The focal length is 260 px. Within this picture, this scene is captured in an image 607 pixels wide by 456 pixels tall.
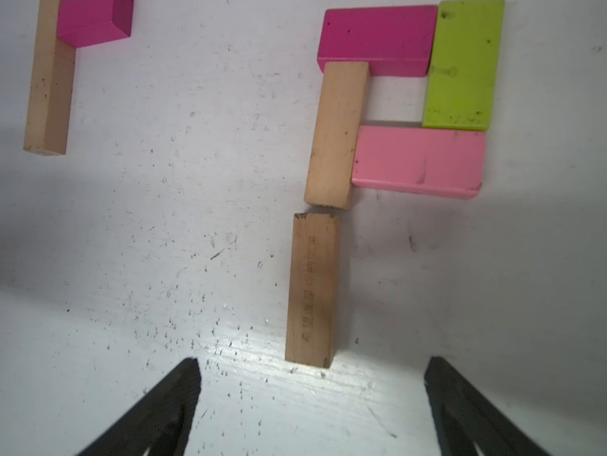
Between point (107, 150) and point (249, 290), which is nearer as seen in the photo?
point (249, 290)

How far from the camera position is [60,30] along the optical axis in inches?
8.36

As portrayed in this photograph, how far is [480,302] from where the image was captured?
0.412ft

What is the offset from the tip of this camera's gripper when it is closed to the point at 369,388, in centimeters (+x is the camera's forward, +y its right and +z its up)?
(4.4, 3.2, -3.2)

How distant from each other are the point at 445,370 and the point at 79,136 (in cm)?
29.2

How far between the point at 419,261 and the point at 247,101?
5.65 inches

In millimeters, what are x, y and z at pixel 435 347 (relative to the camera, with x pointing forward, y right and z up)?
(131, 69, -58)

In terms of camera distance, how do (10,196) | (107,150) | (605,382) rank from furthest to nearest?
(10,196), (107,150), (605,382)

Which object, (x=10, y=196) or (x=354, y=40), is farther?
(x=10, y=196)

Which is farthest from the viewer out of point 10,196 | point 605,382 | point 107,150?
point 10,196

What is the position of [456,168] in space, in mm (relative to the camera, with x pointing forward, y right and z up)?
(119, 74, 26)

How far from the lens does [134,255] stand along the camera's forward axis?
19.2 centimetres

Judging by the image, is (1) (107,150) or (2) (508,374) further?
(1) (107,150)

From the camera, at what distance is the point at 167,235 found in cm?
18.5

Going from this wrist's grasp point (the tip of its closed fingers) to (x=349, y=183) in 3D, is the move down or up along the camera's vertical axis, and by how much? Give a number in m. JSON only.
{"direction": "up", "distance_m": 0.072}

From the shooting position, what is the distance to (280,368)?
0.508 feet

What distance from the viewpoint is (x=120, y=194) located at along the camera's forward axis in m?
0.200

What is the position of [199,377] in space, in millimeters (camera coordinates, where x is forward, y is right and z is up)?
(99, -39, -53)

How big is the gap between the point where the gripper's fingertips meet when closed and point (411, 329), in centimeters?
6.6

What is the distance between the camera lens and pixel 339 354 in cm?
14.5

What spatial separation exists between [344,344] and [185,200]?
138mm

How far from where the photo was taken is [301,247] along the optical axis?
14.1 centimetres

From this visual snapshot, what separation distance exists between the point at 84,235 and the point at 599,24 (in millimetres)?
343

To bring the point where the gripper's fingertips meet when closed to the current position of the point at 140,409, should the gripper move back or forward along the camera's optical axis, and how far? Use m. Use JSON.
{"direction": "back", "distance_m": 0.024}

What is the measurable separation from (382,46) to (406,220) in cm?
8.8

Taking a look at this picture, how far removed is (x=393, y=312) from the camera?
5.43 inches

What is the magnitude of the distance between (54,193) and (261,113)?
0.633ft
